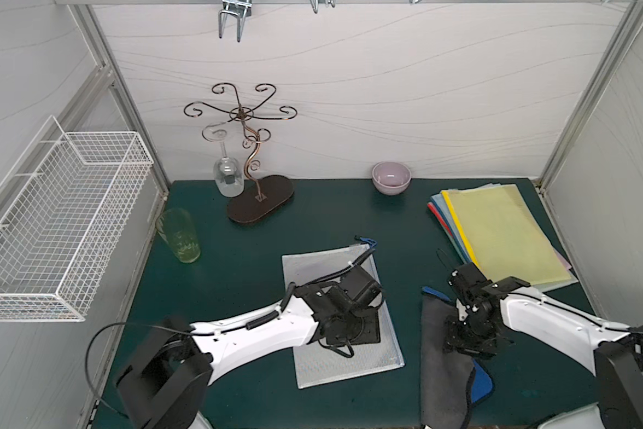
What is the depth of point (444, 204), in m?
1.173
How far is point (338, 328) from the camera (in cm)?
63.1
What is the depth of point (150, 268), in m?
1.072
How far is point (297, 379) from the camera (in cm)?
85.8
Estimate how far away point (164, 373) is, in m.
0.480
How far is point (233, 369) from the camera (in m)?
0.507
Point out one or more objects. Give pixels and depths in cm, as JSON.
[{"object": "green plastic cup", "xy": [176, 228], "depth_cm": 100.9}, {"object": "hanging wine glass", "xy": [227, 181], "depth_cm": 99.5}, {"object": "dark oval stand base", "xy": [262, 199], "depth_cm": 118.5}, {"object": "lilac ceramic bowl", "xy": [389, 179], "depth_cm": 121.4}]
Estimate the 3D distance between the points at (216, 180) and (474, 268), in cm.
61.6
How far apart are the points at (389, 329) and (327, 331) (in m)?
0.363
